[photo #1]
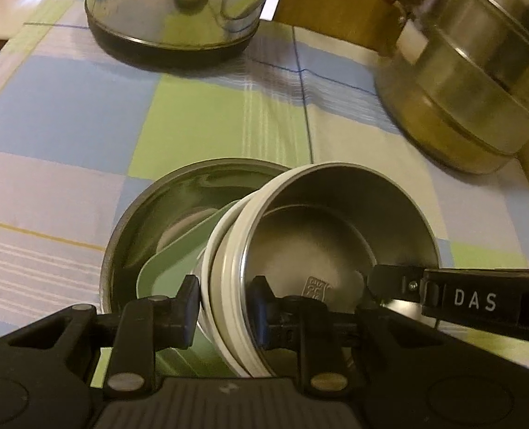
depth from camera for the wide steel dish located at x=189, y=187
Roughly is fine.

It's 260 mm away.

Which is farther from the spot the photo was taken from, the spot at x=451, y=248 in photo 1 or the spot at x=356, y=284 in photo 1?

It's the spot at x=451, y=248 in photo 1.

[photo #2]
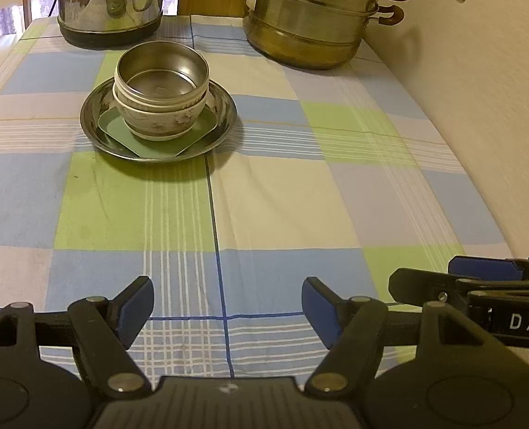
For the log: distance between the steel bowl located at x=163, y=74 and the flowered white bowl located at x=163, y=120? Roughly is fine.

About 89 mm, straight-line.

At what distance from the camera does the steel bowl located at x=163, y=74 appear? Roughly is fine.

Somewhere near 424 mm.

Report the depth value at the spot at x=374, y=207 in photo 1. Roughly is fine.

Somewhere near 183 mm.

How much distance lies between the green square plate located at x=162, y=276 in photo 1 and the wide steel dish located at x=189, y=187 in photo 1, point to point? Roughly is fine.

approx 70 mm

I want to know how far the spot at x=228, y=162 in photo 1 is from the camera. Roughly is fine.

Depth: 276 mm.

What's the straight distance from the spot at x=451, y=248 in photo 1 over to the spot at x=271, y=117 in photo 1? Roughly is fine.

254 mm or so.

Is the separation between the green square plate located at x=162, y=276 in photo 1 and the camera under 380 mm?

Yes.

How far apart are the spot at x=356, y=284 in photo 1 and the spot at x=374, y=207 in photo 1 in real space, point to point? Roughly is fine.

It comes to 46 mm.

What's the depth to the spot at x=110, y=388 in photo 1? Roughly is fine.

Looks like 56 mm.

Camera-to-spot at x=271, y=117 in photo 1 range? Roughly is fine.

Depth: 370 mm.

